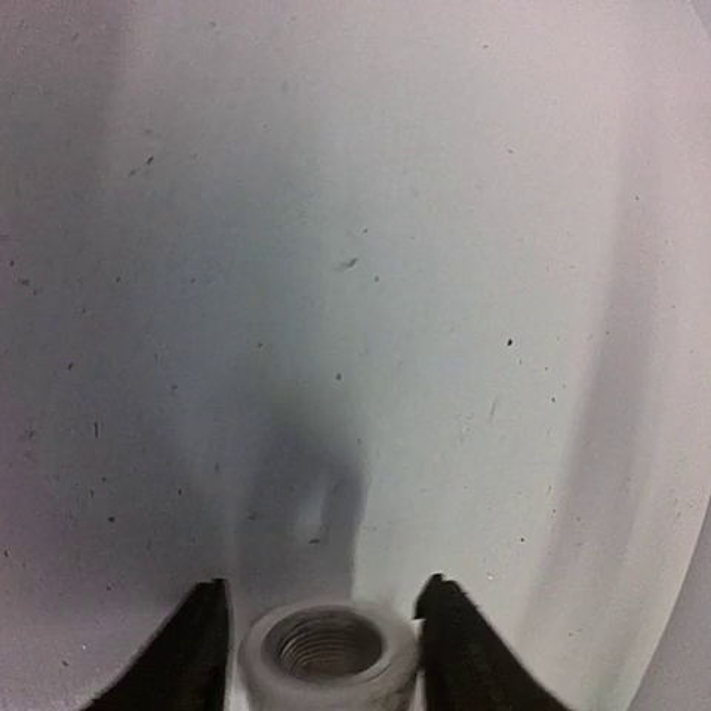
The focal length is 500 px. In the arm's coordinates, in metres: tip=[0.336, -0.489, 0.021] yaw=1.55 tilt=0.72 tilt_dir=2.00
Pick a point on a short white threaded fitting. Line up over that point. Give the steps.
Short white threaded fitting: pixel (326, 652)
Where the gripper would land: (289, 567)
Offset right in the picture ≈ 0.001 m
Offset up in the picture ≈ -0.019 m
Picture right, in the arm's axes = (cos(yaw), sin(yaw)) = (cos(1.55), sin(1.55)) = (0.021, 1.000)
Picture up, in the arm's axes = (-sin(yaw), cos(yaw)) = (-1.000, 0.021)
Move = offset right × picture right + offset up × picture up = 0.001 × (0.021, 1.000) + (-0.019) × (-1.000, 0.021) = (0.019, 0.001) m
New position = tip + move = (0.336, -0.489) + (0.019, 0.001) = (0.355, -0.488) m
Length of the move = √(0.019² + 0.001²) = 0.019 m
Lined up already (within 0.02 m)? 0.019 < 0.02, so yes
